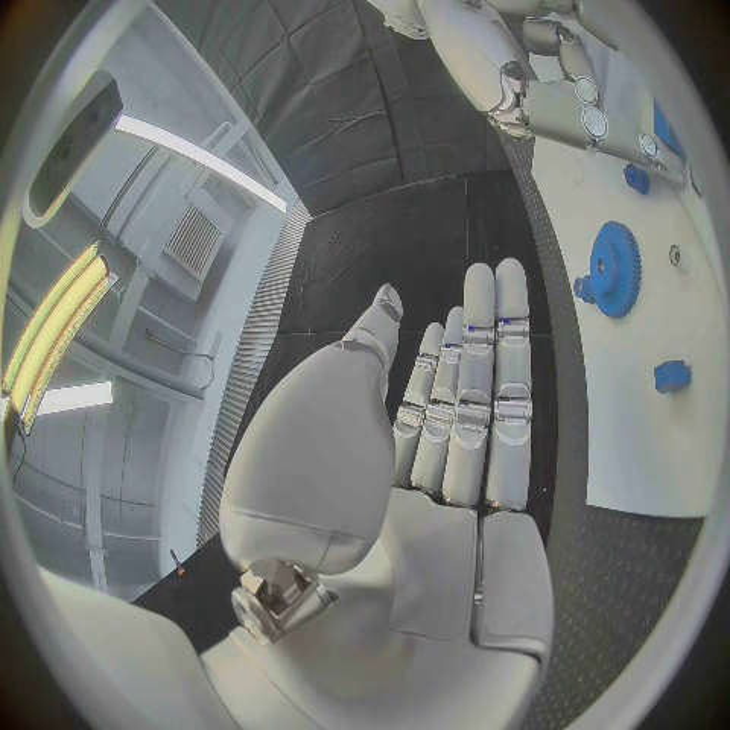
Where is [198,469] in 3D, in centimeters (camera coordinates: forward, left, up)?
(141.0, 152.3, -75.2)

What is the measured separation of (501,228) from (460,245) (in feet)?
0.656

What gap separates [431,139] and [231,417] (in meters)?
1.936

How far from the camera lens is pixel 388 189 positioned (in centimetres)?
106.6

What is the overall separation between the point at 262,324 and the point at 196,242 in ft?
4.404

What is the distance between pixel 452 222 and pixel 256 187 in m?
1.673

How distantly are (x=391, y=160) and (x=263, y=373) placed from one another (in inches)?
51.11

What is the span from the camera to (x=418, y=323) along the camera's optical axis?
2.534 feet

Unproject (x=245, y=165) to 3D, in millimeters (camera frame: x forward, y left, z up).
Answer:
(1857, 1520, 2018)

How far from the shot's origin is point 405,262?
34.53 inches

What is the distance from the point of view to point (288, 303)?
126.8 cm

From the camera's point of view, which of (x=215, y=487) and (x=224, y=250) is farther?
(x=224, y=250)

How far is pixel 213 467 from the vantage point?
1.336 m

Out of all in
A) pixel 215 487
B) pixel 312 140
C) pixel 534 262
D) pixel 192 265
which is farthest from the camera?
pixel 192 265

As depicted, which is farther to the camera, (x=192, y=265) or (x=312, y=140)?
(x=192, y=265)

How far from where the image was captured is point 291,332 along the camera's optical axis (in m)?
1.173

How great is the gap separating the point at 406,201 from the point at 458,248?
16.19 inches

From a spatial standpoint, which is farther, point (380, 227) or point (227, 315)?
point (227, 315)

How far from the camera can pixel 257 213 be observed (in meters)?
2.076

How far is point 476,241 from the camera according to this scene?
74.1cm

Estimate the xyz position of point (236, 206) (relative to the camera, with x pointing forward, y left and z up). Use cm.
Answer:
(206.8, 169.7, 166.6)

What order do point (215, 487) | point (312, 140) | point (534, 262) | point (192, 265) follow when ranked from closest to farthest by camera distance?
1. point (534, 262)
2. point (312, 140)
3. point (215, 487)
4. point (192, 265)

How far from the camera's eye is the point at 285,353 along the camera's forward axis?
1.185 meters
